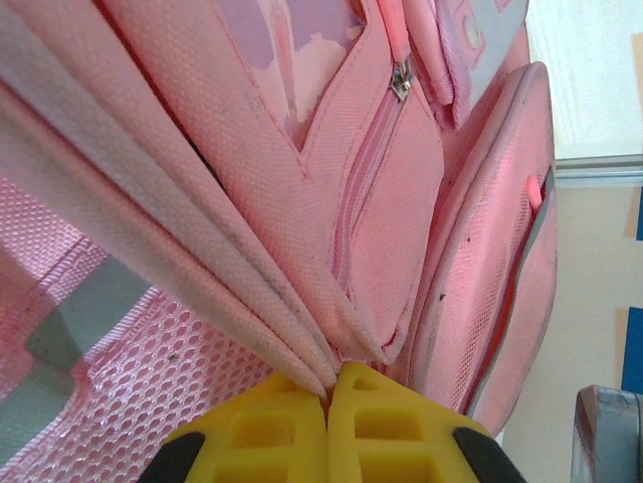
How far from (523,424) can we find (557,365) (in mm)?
104

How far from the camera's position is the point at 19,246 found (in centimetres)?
7.2

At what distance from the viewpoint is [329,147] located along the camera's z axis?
0.104m

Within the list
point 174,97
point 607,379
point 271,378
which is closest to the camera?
point 174,97

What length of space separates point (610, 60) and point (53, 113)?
633mm

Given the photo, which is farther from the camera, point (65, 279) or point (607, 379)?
point (607, 379)

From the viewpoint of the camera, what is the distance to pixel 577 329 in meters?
0.616

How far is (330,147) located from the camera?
0.105 meters

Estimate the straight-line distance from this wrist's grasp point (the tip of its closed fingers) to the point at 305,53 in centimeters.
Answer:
8.3

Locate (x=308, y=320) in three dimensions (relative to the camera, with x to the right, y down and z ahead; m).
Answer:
(-0.003, 0.016, 0.080)

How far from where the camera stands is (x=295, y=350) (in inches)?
3.03

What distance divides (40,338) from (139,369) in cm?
2.0

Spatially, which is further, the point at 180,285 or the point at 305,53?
the point at 305,53

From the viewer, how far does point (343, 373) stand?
0.282 feet

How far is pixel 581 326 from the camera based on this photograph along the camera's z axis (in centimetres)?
61.6

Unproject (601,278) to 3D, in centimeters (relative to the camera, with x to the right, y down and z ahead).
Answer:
(44.8, 6.3, 62.8)

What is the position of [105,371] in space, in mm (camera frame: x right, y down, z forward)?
(-46, 28, 83)

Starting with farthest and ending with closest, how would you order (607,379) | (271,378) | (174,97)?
(607,379)
(271,378)
(174,97)

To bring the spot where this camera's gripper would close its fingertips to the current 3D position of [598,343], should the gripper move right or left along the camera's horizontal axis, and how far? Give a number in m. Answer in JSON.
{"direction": "right", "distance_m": 0.418}

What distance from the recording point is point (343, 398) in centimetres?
7.4

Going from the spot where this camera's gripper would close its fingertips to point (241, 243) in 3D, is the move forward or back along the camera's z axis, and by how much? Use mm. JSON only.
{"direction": "back", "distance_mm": 24}

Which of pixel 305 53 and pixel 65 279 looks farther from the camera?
pixel 305 53

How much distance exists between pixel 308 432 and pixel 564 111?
0.682 m

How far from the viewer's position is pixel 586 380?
1.914ft

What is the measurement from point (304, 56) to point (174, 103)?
50 millimetres

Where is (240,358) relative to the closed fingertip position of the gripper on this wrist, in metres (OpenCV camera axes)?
(-0.021, -0.006, 0.001)

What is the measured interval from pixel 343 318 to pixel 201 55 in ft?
0.196
